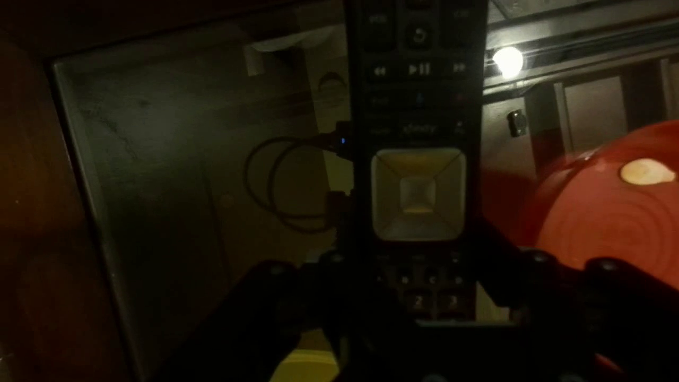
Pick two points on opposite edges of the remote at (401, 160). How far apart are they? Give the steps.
True span ~ 4.5 cm
Edge pixels: (354, 160), (479, 160)
Apparent span = 479 - 354 = 125 px
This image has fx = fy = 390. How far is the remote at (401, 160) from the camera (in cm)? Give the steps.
Distance from the camera = focal length * true span / apparent span = 390 * 4.5 / 125 = 14.0 cm
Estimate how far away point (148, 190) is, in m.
0.30
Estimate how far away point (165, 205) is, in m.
0.30
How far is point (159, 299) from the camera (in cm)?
31.4
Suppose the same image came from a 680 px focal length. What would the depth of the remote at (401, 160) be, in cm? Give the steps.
Distance from the camera = focal length * true span / apparent span = 680 * 4.5 / 125 = 24.5 cm
